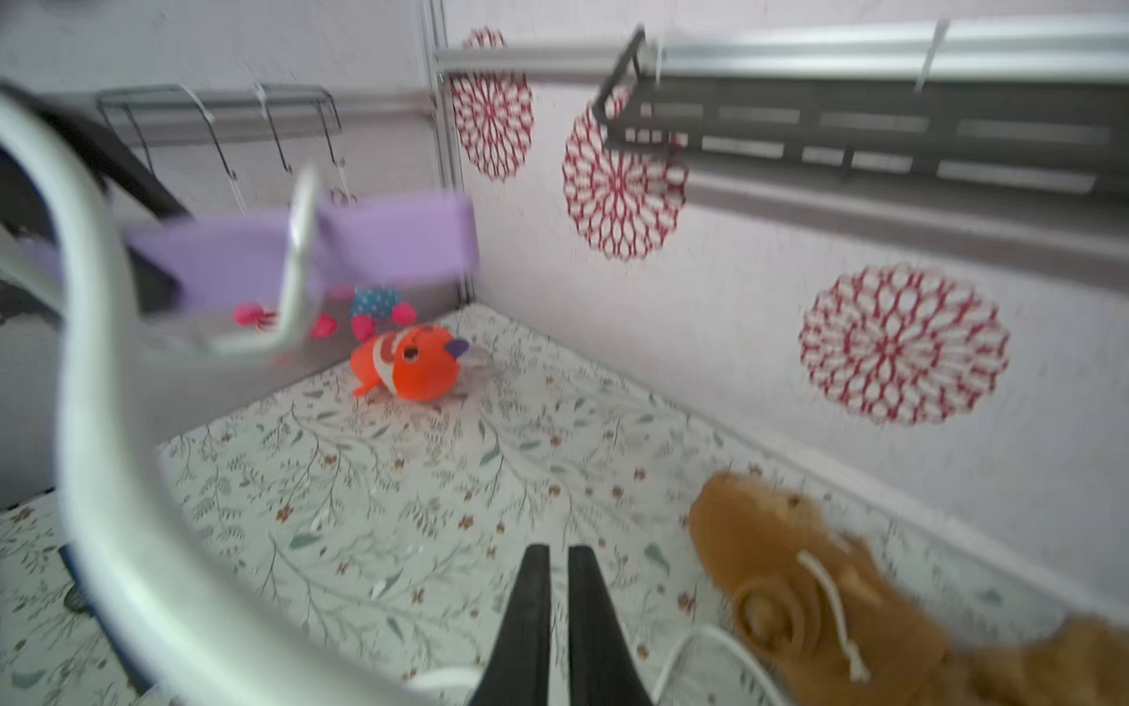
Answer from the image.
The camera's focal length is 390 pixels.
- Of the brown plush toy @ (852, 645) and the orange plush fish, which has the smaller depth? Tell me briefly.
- The brown plush toy, I think.
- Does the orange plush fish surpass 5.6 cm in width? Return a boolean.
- True
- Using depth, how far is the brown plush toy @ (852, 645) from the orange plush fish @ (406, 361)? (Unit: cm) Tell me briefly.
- That's roughly 51.7 cm.
